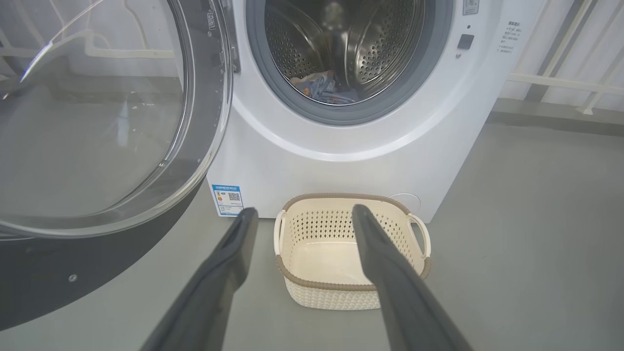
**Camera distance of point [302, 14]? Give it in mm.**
628 millimeters

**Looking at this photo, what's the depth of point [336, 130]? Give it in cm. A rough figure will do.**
48 centimeters

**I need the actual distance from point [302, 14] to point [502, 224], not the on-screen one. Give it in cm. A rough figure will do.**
79 centimeters

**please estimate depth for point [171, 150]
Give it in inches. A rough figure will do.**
11 inches

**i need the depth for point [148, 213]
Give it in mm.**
195 millimeters

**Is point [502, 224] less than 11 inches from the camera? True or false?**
false

